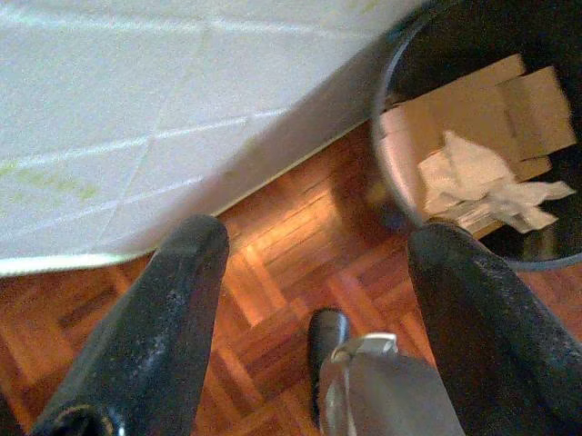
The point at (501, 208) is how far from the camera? Roughly 46.0 centimetres.
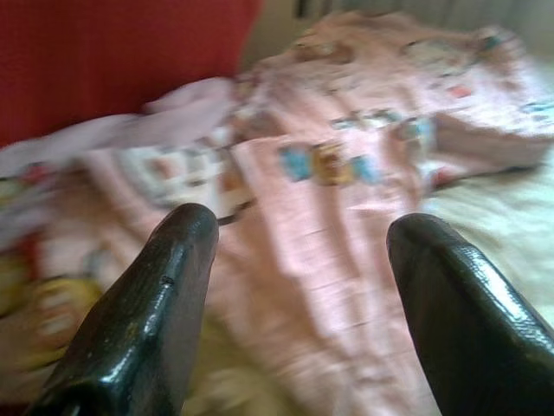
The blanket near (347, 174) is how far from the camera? Roughly 46.1 centimetres.
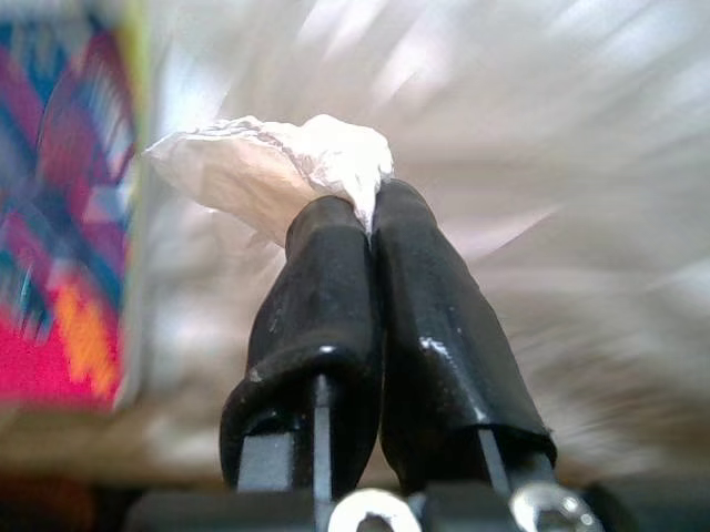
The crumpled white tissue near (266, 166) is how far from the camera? Roughly 10.8 centimetres.
